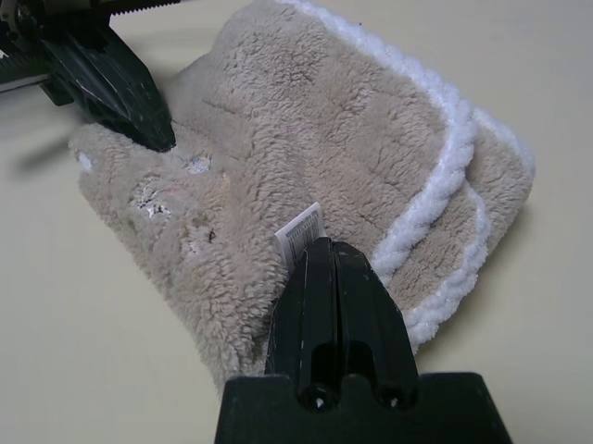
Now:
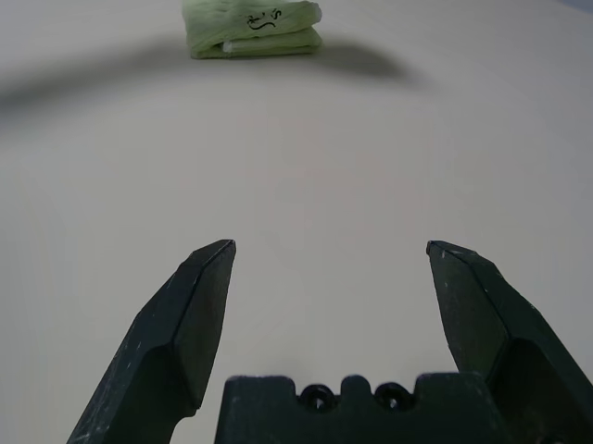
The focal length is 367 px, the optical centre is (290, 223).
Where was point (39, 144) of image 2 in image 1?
out of view
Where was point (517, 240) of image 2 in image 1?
out of view
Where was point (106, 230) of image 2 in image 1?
[15, 299]
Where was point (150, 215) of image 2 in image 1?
[93, 254]
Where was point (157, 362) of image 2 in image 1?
on the gripper
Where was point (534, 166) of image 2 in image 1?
out of view
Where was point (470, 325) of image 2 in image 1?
on the gripper
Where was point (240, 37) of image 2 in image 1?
out of view
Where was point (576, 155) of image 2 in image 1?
out of view
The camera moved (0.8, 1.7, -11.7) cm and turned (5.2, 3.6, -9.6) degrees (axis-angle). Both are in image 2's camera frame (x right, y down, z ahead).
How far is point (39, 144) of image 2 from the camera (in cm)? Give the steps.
In image 1: out of view, so can't triangulate
Estimated depth ≈ 29.4 cm
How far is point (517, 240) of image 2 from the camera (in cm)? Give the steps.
In image 1: out of view, so can't triangulate
Estimated depth ≈ 29.5 cm
